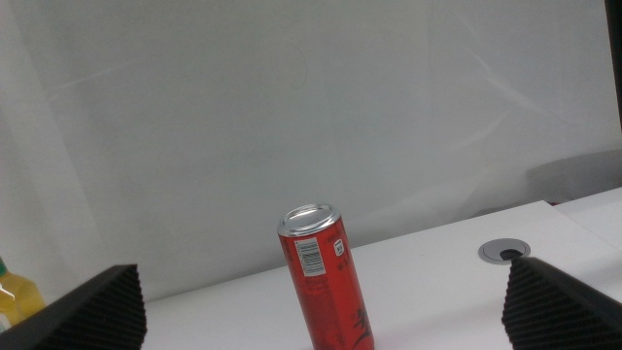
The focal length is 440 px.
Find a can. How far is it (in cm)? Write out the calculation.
Location: (326, 277)
Edges: (295, 289), (356, 272)
Apparent size = sqrt((356 - 295)^2 + (289 - 272)^2) = 63 px
Real size ≈ 5.2 cm
Distance from the camera = focal length * real size / apparent size = 440 * 5.2 / 63 = 36.3 cm
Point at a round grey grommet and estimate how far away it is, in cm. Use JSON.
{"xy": [505, 252], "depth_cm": 49.5}
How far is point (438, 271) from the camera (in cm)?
49.3
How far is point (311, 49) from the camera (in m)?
0.548
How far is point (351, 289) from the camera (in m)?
0.359
